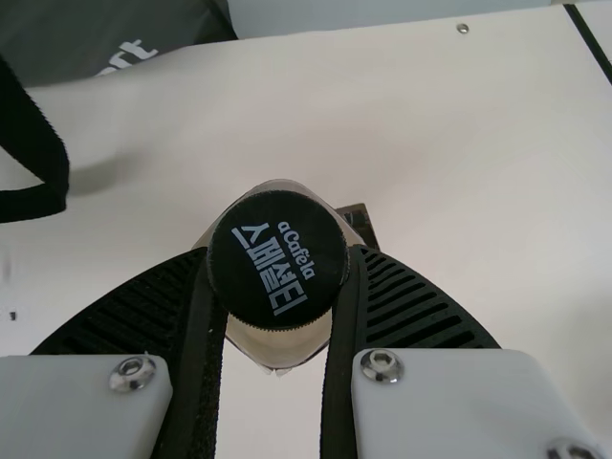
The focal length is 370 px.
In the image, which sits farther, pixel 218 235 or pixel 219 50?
pixel 219 50

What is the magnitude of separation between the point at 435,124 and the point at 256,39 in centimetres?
20.4

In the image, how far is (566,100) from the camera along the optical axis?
16.64 inches

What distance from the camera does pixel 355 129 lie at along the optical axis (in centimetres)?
36.7

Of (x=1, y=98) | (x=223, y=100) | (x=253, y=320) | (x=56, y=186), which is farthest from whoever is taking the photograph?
(x=223, y=100)

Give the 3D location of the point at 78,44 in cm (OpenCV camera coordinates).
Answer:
(-16.7, -13.2, 27.1)

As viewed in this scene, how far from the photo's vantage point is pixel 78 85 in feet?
1.10

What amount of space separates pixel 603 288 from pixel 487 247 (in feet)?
0.40

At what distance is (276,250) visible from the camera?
99 mm

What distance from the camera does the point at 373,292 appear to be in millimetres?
99

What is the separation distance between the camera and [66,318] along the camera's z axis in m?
0.28

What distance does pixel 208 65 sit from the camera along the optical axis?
1.194 ft

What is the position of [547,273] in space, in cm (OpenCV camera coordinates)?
(22.9, 4.8, 35.1)

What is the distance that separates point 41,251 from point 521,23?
22.16 inches

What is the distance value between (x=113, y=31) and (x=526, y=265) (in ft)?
1.33

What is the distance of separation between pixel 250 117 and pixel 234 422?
26.0cm

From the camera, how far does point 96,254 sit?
0.968ft

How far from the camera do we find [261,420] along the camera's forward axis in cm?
27.7

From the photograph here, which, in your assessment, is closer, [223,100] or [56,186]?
[56,186]

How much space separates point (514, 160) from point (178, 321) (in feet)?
1.31

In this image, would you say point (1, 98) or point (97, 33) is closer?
point (1, 98)

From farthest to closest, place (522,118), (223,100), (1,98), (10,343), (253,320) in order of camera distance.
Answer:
(522,118), (223,100), (10,343), (1,98), (253,320)

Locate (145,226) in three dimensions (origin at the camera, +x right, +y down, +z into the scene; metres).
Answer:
(-0.133, 0.002, 0.308)
